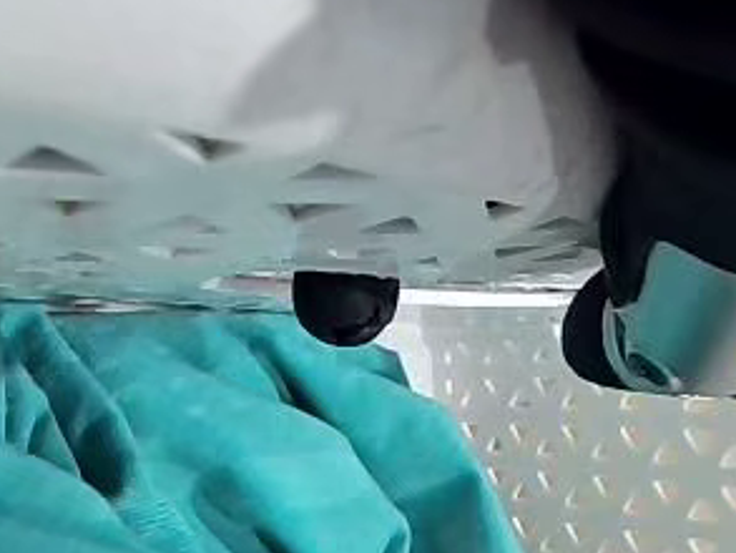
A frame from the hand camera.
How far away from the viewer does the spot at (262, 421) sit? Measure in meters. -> ~0.16 m
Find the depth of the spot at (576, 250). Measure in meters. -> ~0.10 m
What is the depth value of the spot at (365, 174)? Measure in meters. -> ~0.07 m
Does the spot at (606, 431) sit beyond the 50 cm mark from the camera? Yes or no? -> No
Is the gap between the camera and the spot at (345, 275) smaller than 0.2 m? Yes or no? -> Yes
